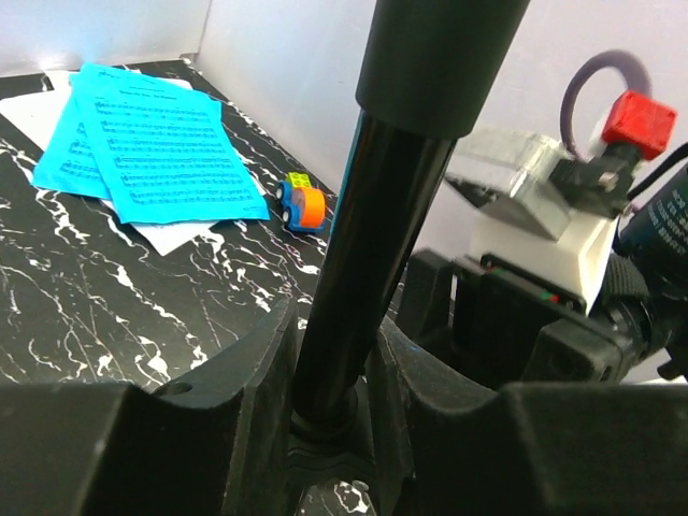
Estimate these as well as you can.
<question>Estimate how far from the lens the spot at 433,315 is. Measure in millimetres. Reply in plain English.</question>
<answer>The camera sees the spot at 433,315 at a depth of 191 millimetres.</answer>
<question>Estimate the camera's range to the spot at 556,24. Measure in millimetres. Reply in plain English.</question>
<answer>The z-distance from the camera to the spot at 556,24 is 496 millimetres.</answer>
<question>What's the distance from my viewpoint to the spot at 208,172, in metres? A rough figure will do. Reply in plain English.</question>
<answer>Relative to the camera, the spot at 208,172 sits at a depth of 0.62 metres.</answer>
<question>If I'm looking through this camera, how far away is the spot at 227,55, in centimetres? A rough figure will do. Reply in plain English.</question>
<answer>The distance between the lens and the spot at 227,55 is 77 centimetres.</answer>
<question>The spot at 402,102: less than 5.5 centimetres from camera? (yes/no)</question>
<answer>No.</answer>
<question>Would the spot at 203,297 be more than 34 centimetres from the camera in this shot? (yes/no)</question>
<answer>Yes.</answer>
